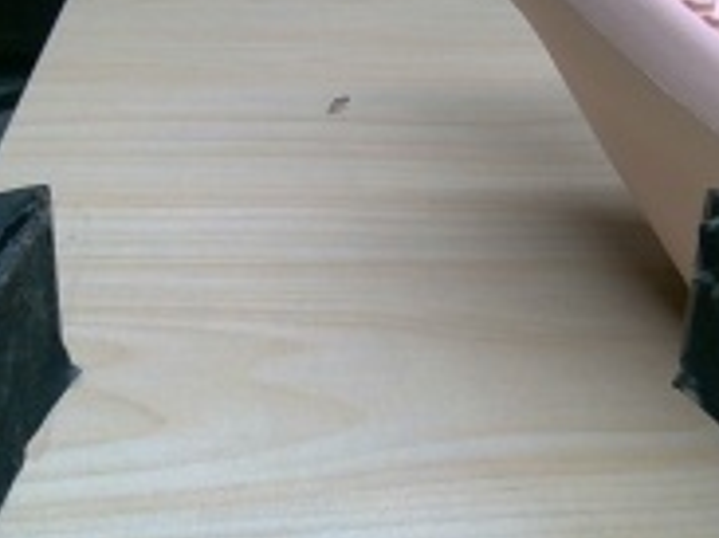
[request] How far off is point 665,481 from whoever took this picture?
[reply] ~18.1 cm
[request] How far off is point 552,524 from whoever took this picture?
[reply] ~17.0 cm
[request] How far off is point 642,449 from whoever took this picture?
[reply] ~18.7 cm
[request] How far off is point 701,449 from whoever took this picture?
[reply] ~18.8 cm
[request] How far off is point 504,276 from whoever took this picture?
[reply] ~23.1 cm
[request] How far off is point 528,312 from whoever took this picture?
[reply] ~22.0 cm
